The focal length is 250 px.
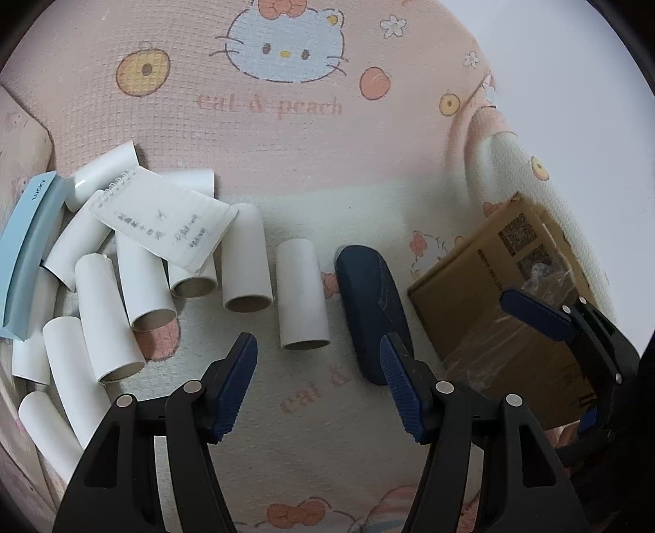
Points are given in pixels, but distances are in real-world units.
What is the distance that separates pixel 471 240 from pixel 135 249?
0.301 m

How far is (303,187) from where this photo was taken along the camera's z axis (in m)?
0.331

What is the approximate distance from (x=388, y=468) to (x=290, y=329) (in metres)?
0.169

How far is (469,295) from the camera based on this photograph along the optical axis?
0.733ft

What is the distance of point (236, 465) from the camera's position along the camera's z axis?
142mm

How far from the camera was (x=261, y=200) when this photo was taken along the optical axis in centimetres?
29.3

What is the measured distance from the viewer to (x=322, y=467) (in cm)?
16.6

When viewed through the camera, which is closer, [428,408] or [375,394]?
[428,408]

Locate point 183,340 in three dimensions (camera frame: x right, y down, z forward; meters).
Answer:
(-0.113, 0.054, 0.177)

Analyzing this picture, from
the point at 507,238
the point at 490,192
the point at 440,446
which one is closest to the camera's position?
the point at 440,446

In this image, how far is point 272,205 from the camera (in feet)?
0.969

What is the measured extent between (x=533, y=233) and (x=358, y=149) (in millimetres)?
294

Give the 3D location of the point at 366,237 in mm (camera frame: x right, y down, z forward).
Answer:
(59, -49, 337)

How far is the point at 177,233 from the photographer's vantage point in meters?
0.173

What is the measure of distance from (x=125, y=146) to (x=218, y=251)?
163 millimetres

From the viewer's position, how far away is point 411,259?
1.165ft

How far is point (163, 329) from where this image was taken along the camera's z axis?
172mm

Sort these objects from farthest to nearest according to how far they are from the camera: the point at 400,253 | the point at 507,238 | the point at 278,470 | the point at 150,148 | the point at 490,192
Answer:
the point at 490,192, the point at 400,253, the point at 150,148, the point at 507,238, the point at 278,470

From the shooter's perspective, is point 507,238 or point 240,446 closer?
point 240,446

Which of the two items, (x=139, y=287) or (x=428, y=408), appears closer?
(x=428, y=408)

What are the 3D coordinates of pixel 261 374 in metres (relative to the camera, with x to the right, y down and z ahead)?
(-0.051, 0.083, 0.192)

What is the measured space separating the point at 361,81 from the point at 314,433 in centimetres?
46.2

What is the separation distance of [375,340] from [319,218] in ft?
0.561
